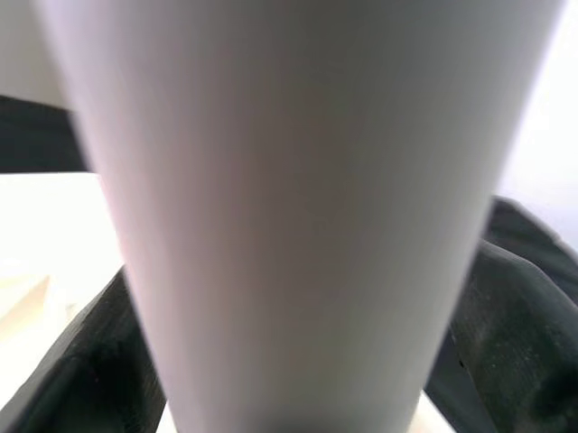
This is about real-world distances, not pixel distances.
**Question:** How far are the point at (424, 249) and the point at (465, 326) from each other? No need to be exact.
**Answer:** 3 cm

**Question:** Distance of the point at (499, 418) from the lens?
a: 13 cm b: 9 cm c: 7 cm
**Answer:** c

**Question:** Is the separation between the point at (424, 249) and the camera under 10 cm?
a: Yes b: No
**Answer:** a

**Question:** how far away is the point at (461, 154) from the camera in this shot
a: 12 cm b: 1 cm c: 3 cm d: 6 cm
**Answer:** d

**Question:** 5 cm: is the point at (465, 326) farther than that from the camera?
a: No b: Yes
**Answer:** b

**Question:** How far away from the viewer does the point at (205, 277) sit?
a: 6 cm b: 10 cm
**Answer:** a

**Question:** How far does the camera sit from the point at (512, 370)?
a: 6 cm b: 4 cm
**Answer:** a

